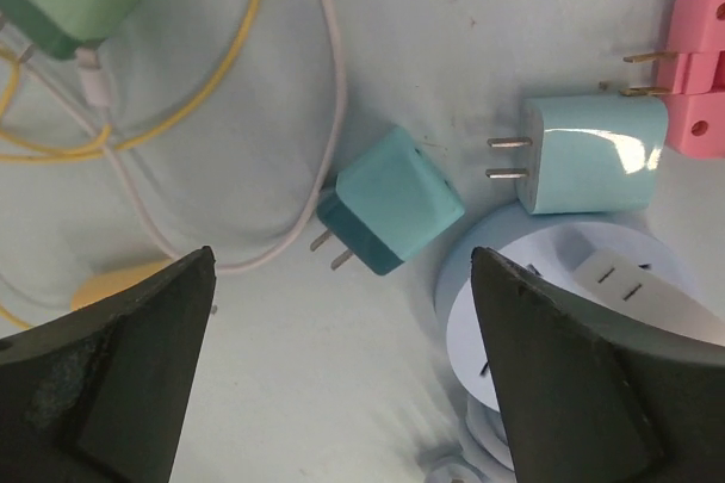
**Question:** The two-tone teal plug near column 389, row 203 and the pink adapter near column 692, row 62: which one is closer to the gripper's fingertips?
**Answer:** two-tone teal plug

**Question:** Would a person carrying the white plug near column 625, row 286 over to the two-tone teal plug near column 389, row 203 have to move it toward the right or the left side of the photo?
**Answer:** left

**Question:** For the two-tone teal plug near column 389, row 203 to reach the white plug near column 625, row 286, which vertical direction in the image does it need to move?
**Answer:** down

